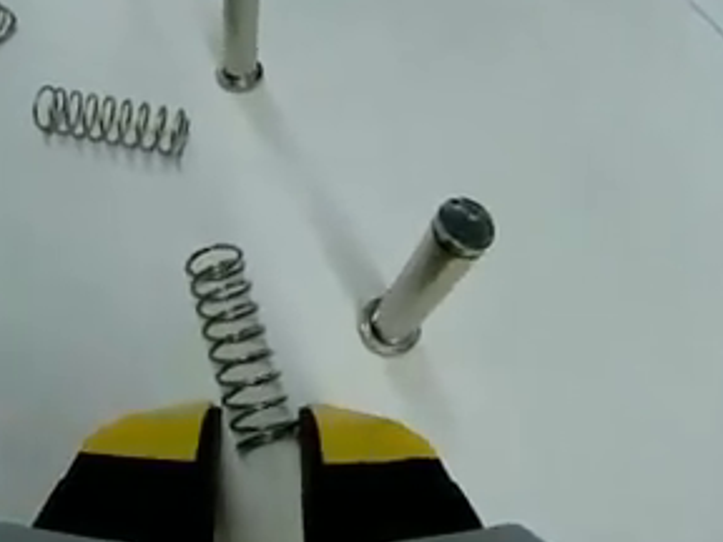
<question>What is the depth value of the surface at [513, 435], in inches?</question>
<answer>5.6in</answer>
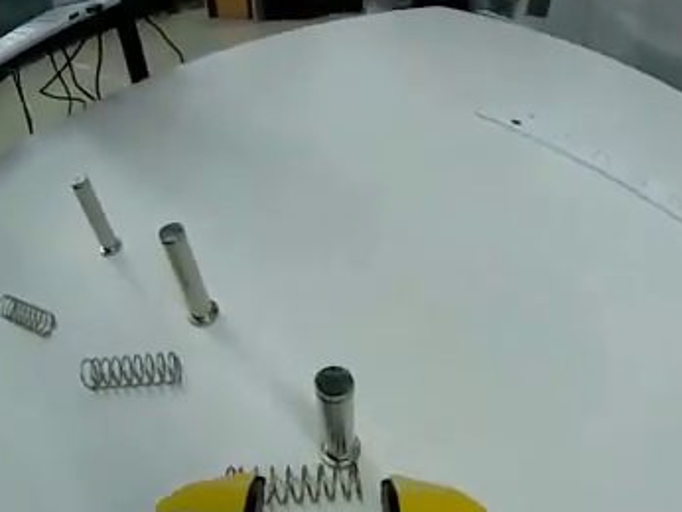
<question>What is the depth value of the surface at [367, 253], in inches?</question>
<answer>9.7in</answer>
